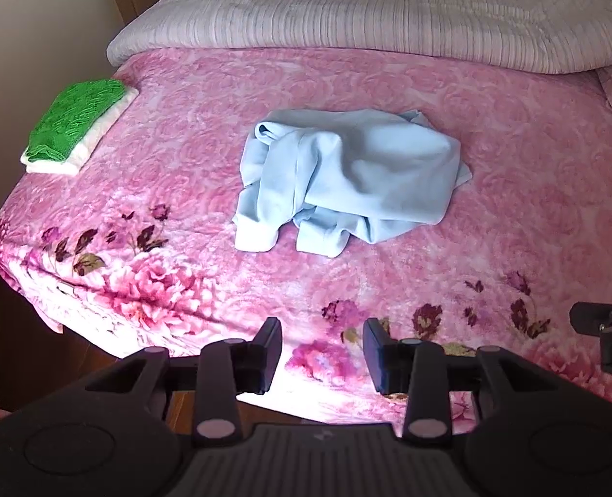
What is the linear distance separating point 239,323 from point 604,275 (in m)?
0.616

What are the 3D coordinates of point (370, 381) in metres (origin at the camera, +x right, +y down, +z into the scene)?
(0.083, 0.177, 0.453)

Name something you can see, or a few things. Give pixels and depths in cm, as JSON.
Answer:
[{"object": "striped grey quilt", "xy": [403, 10], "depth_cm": 78.6}, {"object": "crumpled light-blue garment", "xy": [354, 175], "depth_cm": 52.1}, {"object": "pink floral bed cover", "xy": [548, 200], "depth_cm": 56.6}]

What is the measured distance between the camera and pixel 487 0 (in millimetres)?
815

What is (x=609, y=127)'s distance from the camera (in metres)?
0.647

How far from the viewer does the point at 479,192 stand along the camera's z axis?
594mm

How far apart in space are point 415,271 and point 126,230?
51.7 cm

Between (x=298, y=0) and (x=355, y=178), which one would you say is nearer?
(x=355, y=178)

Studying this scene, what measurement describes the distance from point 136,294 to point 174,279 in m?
0.075

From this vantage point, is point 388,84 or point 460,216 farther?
point 388,84

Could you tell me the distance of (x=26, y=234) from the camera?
0.654 meters

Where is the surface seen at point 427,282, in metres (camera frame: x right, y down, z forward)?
(0.178, 0.051, 0.513)

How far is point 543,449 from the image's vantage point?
0.047m

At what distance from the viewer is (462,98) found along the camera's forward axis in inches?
29.14

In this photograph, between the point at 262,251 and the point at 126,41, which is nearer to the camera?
the point at 262,251

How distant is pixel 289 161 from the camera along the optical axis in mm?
534

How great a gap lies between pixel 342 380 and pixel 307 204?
25.6cm

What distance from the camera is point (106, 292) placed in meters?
0.565
